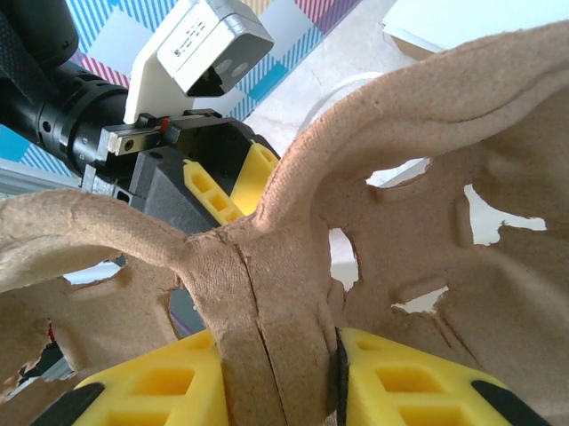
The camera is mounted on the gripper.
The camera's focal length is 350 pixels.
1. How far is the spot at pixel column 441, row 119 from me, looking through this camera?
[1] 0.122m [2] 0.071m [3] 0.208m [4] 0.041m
[2] 0.071m
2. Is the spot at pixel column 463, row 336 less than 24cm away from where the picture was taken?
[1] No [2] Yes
[2] Yes
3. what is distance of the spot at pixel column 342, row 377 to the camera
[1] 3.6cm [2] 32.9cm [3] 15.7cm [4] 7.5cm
[4] 7.5cm
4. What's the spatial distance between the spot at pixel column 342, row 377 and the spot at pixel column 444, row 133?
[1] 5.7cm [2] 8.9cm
[1] 5.7cm
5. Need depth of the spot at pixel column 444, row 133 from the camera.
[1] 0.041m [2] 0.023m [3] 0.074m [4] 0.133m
[3] 0.074m
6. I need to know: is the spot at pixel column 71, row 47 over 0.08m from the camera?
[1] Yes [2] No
[1] Yes
